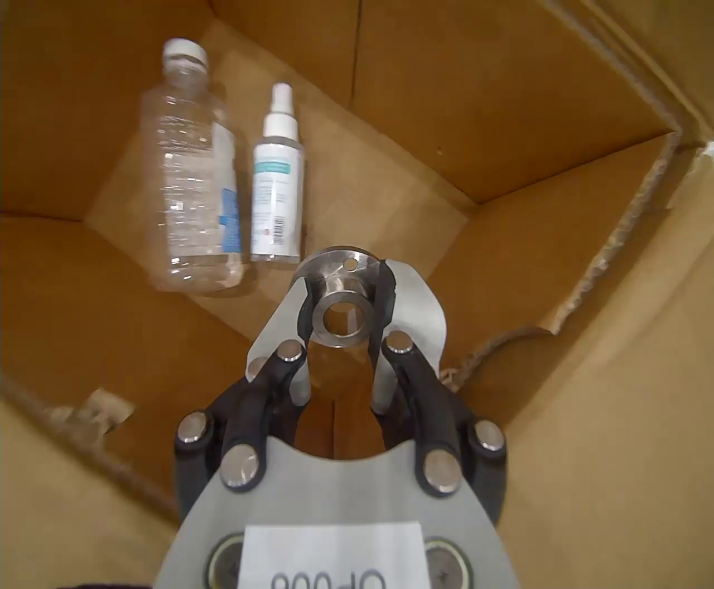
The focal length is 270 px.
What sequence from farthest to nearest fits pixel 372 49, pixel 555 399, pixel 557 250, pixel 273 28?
pixel 273 28, pixel 372 49, pixel 557 250, pixel 555 399

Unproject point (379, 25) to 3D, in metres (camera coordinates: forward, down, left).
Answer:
(0.129, -0.133, -0.016)

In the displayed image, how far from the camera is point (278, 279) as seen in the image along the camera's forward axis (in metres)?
0.244

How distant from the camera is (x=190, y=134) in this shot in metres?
0.174

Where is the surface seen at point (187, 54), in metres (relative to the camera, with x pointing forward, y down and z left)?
(0.176, -0.162, 0.113)

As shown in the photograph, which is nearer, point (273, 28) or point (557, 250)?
point (557, 250)

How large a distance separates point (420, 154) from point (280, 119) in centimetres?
11.3

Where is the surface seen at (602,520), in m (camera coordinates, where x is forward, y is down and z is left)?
(0.089, 0.092, -0.099)

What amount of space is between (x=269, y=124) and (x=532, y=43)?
0.170 m

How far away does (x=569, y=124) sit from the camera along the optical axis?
11.1 cm

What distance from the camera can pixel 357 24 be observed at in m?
0.137

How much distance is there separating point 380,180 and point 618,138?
159mm

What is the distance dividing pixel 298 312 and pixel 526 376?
8.7 cm

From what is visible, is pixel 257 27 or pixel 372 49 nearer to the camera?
pixel 372 49

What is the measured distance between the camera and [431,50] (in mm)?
124

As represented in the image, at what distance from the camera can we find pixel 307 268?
0.131m

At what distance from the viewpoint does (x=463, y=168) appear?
196 mm

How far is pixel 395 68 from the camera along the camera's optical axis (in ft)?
0.489

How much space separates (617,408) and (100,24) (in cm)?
32.9

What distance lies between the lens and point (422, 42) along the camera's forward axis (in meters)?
0.123

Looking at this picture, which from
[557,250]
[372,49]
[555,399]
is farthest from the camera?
[372,49]

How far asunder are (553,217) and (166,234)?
0.229 meters

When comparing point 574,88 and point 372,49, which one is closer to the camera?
point 574,88
